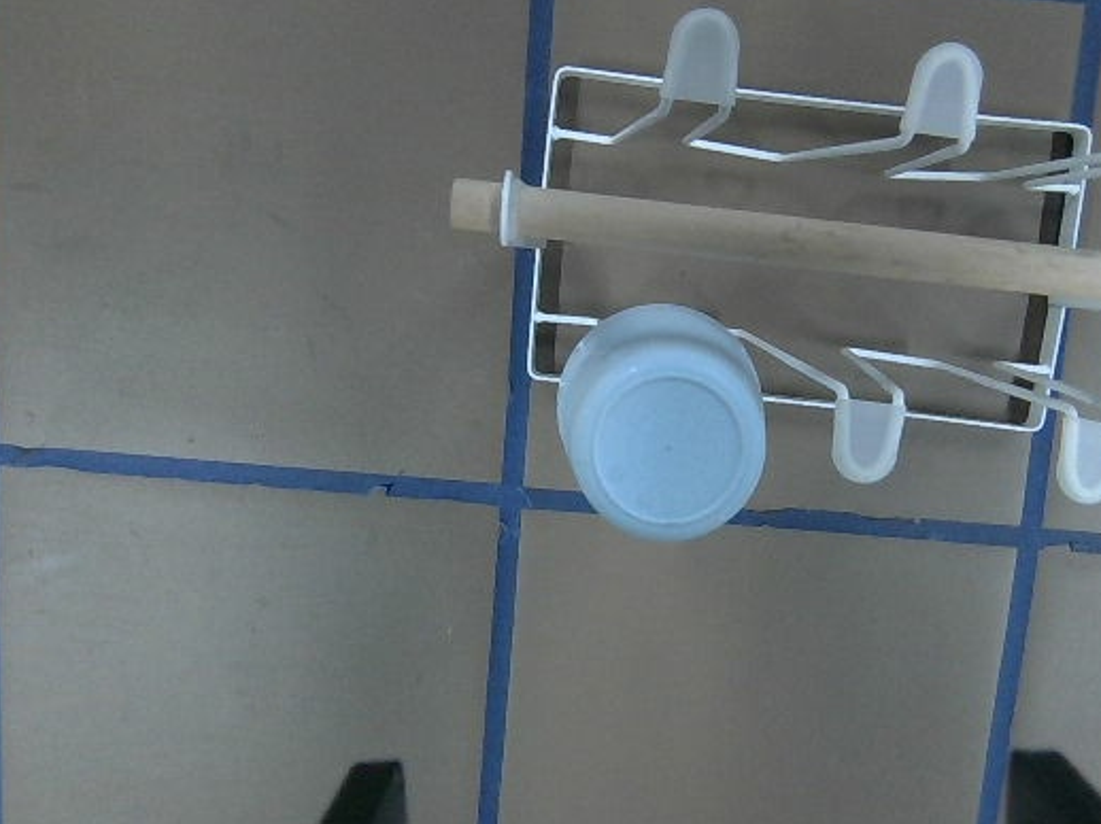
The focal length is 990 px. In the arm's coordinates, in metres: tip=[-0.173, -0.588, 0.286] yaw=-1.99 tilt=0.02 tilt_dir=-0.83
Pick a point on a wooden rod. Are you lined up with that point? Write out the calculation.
Wooden rod: pixel (793, 241)
Where the gripper would land: (649, 492)
Error right in the picture ≈ 0.036 m
Error up in the picture ≈ 0.096 m
Picture right, in the arm's axes = (cos(yaw), sin(yaw)) = (cos(-1.99), sin(-1.99)) = (-0.407, -0.913)
Picture up, in the arm's axes = (-sin(yaw), cos(yaw)) = (0.913, -0.407)
Move = error right · picture right + error up · picture up = 0.036 · (-0.407, -0.913) + 0.096 · (0.913, -0.407) = (0.073, -0.072) m
Target = tip + move = (-0.173, -0.588) + (0.073, -0.072) = (-0.100, -0.660) m
Length of the move = √(0.073² + (-0.072)²) = 0.103 m
Lined up (within 0.02 m)? 0.103 ≥ 0.02, so no
